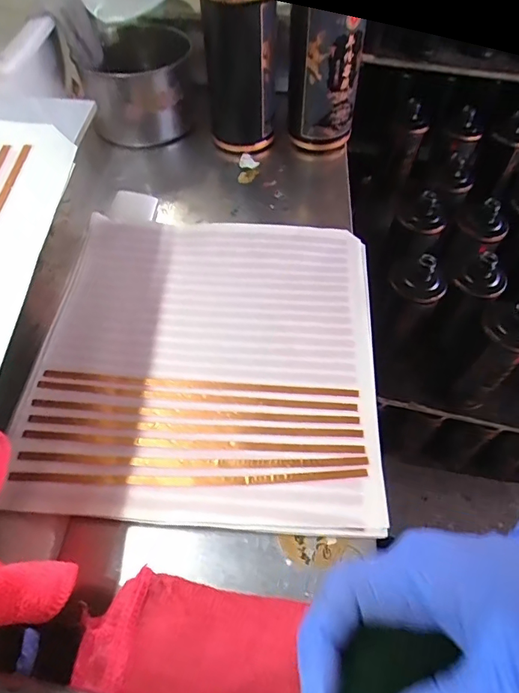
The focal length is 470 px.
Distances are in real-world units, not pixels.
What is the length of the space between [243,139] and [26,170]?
1.043 feet

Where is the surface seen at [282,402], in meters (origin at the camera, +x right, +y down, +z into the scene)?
(0.018, 0.044, 0.373)

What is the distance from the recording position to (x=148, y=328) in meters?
0.422

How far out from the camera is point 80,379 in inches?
15.19

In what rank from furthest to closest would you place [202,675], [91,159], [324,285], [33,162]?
[91,159], [324,285], [33,162], [202,675]

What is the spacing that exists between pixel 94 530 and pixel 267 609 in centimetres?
14.0

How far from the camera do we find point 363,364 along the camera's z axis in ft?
1.294

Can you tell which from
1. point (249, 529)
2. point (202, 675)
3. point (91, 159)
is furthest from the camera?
point (91, 159)

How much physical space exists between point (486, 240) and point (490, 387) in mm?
231

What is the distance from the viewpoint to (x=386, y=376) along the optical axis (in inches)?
28.06

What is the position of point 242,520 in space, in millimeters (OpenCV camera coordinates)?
(-11, 118, 318)

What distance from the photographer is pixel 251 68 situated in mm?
521

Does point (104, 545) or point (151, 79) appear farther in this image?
point (151, 79)

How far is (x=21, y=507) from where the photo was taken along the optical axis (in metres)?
0.322

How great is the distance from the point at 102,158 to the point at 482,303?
551 millimetres

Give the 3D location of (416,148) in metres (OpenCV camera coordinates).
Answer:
(0.354, -0.445, 1.056)

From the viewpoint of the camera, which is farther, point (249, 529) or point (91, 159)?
point (91, 159)

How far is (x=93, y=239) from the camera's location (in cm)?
48.4

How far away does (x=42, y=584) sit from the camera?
0.750 ft

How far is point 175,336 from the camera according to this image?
1.356 ft

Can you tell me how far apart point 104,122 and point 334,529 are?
0.554 meters

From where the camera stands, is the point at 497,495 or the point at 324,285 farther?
the point at 497,495

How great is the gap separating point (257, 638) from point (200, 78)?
22.68 inches
